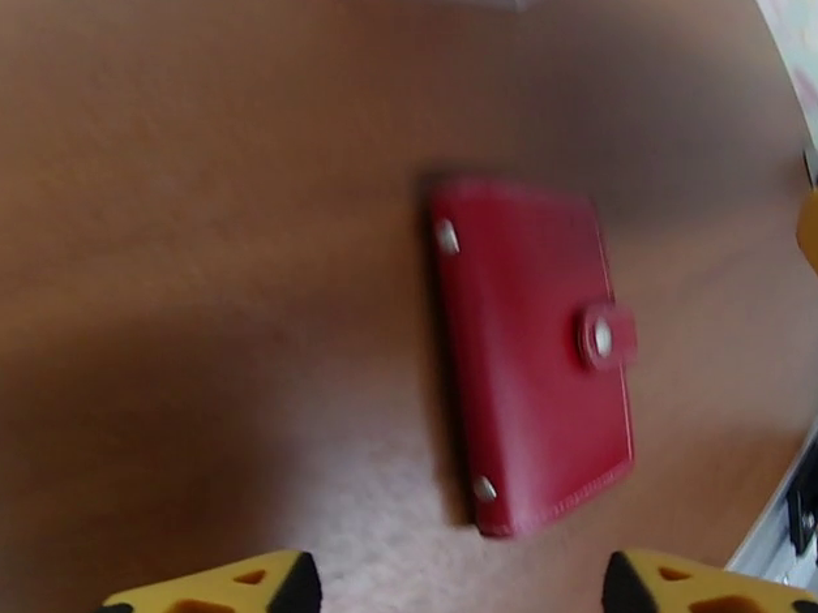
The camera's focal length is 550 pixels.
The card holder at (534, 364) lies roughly 80mm from the fingertips.
